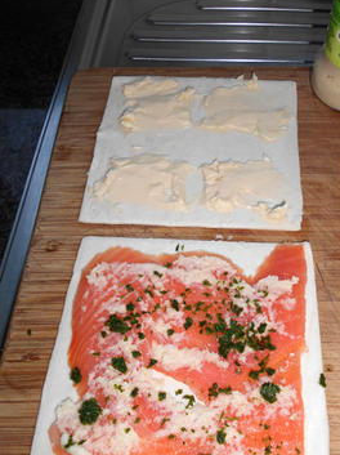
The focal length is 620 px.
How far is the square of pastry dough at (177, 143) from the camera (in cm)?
36.4
